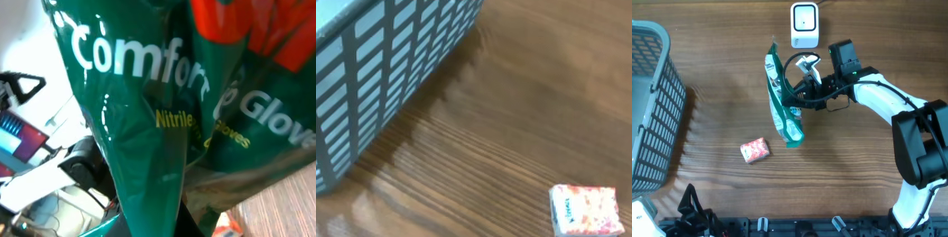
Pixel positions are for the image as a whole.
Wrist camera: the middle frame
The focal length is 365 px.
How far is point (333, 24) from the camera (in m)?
0.15
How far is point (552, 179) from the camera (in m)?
0.44
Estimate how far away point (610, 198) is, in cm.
40.4
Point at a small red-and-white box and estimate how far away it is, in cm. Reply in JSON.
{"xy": [586, 212], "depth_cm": 39.0}
